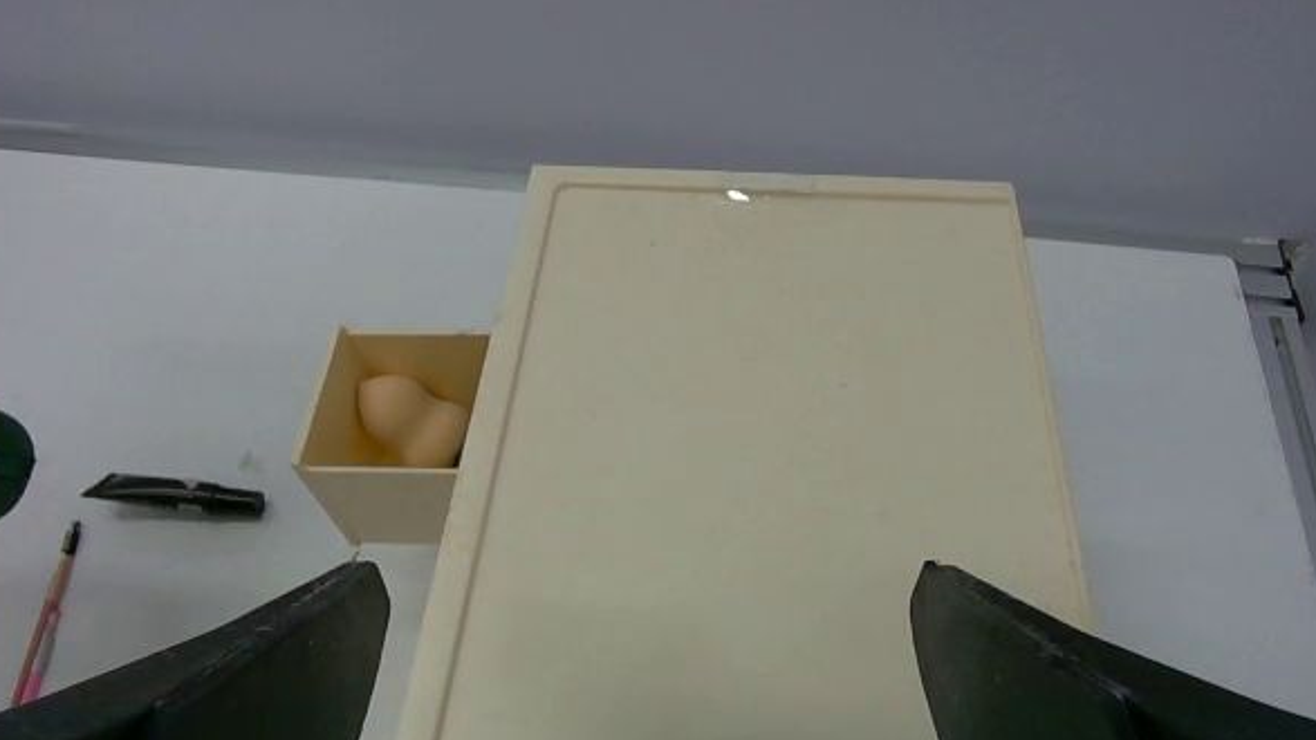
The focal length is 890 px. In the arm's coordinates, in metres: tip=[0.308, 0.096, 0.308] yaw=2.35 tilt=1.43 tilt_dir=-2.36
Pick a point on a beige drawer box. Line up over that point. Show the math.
Beige drawer box: pixel (763, 400)
Spot straight below the gripper: (657, 717)
Offset right in the image ~ 0.032 m
Offset up in the image ~ 0.094 m
Image right, in the arm's axes = (cos(yaw), sin(yaw)) = (cos(2.35), sin(2.35)) = (-0.703, 0.711)
Image up, in the arm's axes = (-sin(yaw), cos(yaw)) = (-0.711, -0.703)
Move = offset right * image right + offset up * image up = 0.032 * (-0.703, 0.711) + 0.094 * (-0.711, -0.703) = (-0.089, -0.043) m
Target = tip + move = (0.308, 0.096) + (-0.089, -0.043) = (0.219, 0.053) m
Length of the move = sqrt((-0.089)**2 + (-0.043)**2) = 0.099 m
Already lined up (within 0.02 m)? 0.099 >= 0.02, so no
